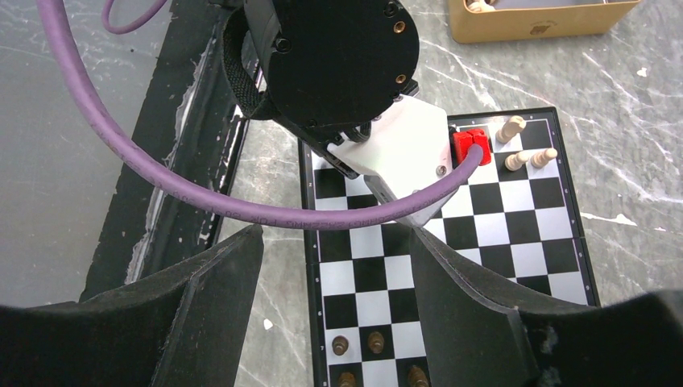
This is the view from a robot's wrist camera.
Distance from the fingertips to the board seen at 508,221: 26.3 cm.
